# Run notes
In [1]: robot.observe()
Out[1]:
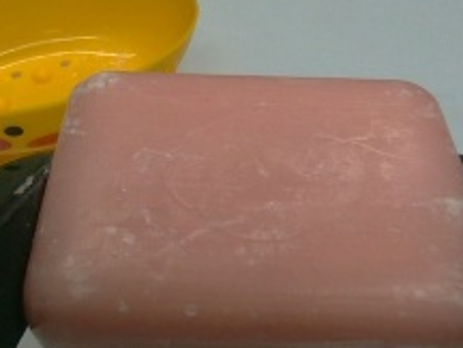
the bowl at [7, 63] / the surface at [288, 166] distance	0.15 m.
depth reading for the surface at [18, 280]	0.07 m.
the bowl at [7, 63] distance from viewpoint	0.19 m.
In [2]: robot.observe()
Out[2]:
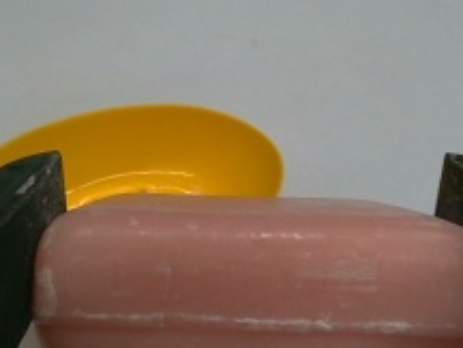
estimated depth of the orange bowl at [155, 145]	0.20 m.
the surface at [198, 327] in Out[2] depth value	0.07 m.
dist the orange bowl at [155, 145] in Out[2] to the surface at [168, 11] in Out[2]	0.15 m.
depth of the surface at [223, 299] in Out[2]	0.07 m.
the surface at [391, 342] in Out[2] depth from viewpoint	0.07 m.
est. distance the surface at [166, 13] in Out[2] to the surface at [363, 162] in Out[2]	0.16 m.
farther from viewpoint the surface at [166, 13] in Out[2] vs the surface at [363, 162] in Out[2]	The surface at [166, 13] in Out[2].
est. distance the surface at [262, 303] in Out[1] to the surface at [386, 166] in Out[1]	0.03 m.
